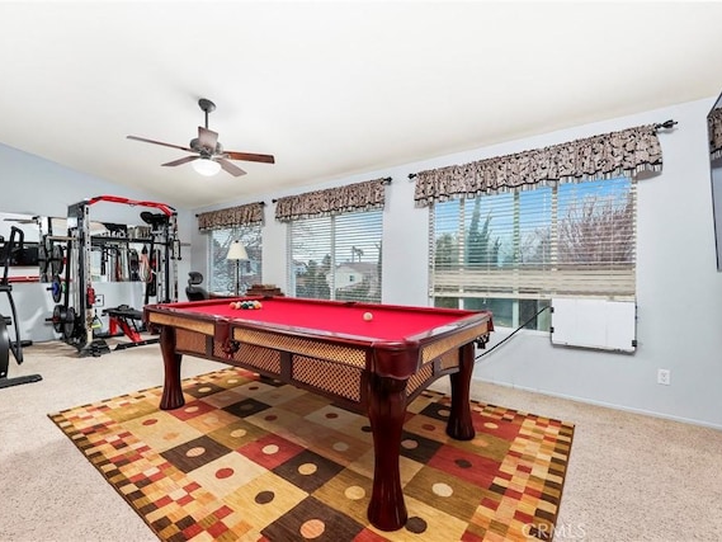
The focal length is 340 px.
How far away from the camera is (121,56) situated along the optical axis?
8.85 feet

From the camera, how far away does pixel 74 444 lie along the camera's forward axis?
6.77 ft

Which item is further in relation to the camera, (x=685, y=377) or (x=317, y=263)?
(x=317, y=263)

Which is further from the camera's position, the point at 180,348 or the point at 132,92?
the point at 132,92

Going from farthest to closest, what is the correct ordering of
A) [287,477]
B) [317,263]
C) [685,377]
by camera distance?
[317,263] → [685,377] → [287,477]

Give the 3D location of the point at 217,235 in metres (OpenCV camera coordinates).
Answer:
(-2.78, -0.69, 6.52)

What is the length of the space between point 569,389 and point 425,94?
111 inches

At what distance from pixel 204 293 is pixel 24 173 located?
3.01 m

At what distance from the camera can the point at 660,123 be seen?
2.71 m

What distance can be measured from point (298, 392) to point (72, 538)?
1747 millimetres

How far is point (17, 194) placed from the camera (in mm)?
4737

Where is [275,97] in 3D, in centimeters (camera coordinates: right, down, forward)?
(-77, -157, 306)

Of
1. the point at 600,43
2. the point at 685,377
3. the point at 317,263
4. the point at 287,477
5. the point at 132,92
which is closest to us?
the point at 287,477

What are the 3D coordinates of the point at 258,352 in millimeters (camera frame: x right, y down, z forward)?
(-611, 480, 2000)

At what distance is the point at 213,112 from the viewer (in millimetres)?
3363

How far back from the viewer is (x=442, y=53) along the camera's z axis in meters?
2.39

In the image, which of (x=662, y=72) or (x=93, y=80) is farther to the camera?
(x=93, y=80)

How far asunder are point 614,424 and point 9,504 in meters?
3.60

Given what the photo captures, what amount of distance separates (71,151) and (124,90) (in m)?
2.35

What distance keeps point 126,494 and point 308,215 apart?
3789 mm

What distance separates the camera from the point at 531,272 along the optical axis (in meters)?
3.30

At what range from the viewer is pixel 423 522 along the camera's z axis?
1488 mm

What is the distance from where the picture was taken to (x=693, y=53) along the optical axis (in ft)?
7.21
